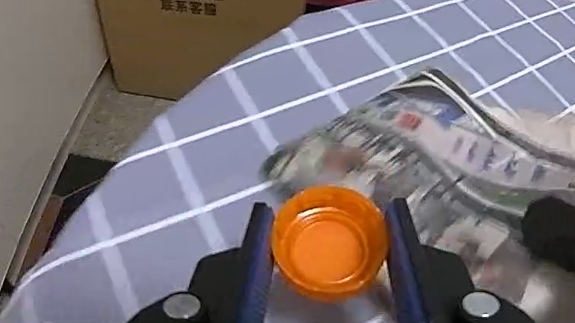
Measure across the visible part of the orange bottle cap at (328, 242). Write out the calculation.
Physical size ~ 2.9 cm
Edges: (316, 299), (341, 186)
Size in the image = sqrt((341 - 316)**2 + (299 - 186)**2) = 116 px
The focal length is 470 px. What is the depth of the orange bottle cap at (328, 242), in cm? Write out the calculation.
Distance = focal length * physical size / size in the image = 470 * 2.9 / 116 = 11.8 cm
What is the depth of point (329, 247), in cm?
11.3
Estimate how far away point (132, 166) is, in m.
0.179
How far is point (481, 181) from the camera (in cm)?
16.9
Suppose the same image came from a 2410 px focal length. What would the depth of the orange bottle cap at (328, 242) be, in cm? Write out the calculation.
Distance = focal length * physical size / size in the image = 2410 * 2.9 / 116 = 60.2 cm
